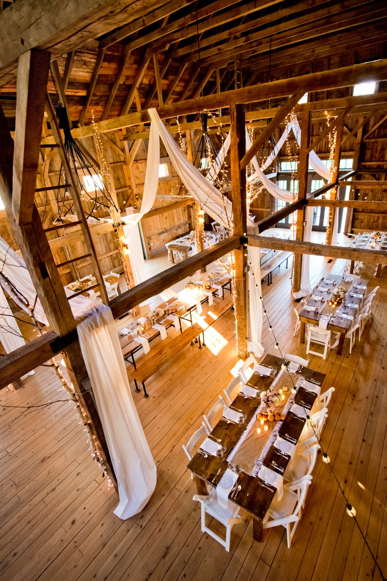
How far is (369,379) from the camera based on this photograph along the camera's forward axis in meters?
5.21

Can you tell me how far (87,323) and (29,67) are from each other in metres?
2.10

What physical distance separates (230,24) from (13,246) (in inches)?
293

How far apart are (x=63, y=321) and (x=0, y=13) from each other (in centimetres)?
221

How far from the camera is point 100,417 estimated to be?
321 centimetres

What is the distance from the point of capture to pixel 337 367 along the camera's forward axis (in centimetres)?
553

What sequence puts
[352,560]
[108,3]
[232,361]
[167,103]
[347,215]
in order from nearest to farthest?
[108,3]
[352,560]
[232,361]
[167,103]
[347,215]

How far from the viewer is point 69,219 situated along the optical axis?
8031mm

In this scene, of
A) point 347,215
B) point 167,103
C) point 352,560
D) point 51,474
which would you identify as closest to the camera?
point 352,560

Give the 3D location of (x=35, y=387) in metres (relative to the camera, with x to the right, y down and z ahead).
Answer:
(-3.36, 2.07, 5.97)

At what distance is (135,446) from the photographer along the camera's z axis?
11.8ft

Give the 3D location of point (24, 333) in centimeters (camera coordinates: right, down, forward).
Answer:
(-456, 117, 757)

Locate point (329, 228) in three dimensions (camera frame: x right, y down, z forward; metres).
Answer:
(4.71, -2.14, 9.75)

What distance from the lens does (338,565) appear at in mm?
3018

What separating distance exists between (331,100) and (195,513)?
7245 mm

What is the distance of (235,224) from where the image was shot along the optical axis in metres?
4.84

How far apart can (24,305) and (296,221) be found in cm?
626

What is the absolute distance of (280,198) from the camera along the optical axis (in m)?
7.37

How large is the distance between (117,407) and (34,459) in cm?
250

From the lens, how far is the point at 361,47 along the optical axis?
26.3 ft

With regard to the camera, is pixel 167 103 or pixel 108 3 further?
pixel 167 103

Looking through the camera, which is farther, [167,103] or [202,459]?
[167,103]

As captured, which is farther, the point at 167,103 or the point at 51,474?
the point at 167,103
